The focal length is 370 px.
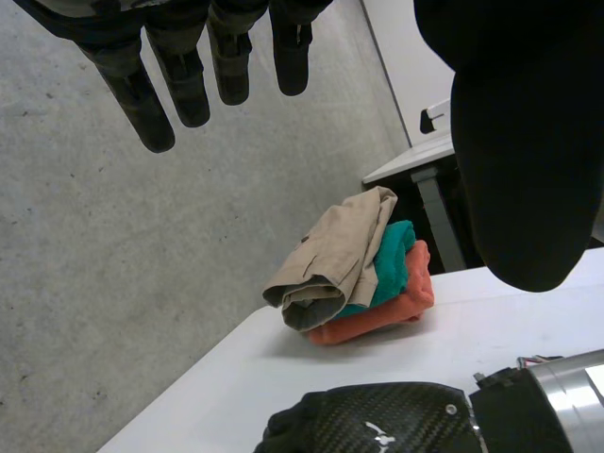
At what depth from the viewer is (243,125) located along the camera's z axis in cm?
113.1

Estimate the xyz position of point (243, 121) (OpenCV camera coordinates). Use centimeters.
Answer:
(-18.1, -33.3, 113.6)

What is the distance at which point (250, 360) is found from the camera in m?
0.702

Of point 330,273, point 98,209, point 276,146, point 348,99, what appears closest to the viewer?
point 330,273

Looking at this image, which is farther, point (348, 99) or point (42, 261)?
point (348, 99)

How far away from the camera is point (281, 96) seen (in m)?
1.359

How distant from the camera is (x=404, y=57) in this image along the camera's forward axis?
7.753 feet

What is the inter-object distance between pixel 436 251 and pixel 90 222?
1556 mm

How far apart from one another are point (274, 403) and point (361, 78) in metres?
2.022

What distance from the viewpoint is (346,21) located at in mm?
2167

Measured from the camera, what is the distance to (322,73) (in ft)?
5.586

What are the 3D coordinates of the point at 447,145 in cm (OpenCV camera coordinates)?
(65.6, -38.1, 167.3)

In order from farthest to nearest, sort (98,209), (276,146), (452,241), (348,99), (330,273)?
1. (348,99)
2. (452,241)
3. (276,146)
4. (98,209)
5. (330,273)

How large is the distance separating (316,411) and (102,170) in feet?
2.200

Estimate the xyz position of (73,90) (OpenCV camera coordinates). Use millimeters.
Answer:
(-446, -271, 713)

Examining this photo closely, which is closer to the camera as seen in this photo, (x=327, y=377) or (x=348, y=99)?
(x=327, y=377)

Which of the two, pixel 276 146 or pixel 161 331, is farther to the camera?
pixel 276 146

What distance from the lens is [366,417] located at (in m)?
0.225

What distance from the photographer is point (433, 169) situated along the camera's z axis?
1580mm

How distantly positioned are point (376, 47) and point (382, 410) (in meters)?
2.723

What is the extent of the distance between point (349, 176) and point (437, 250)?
0.579m

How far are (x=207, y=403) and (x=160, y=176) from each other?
49.6cm

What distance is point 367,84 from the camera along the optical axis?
2214mm
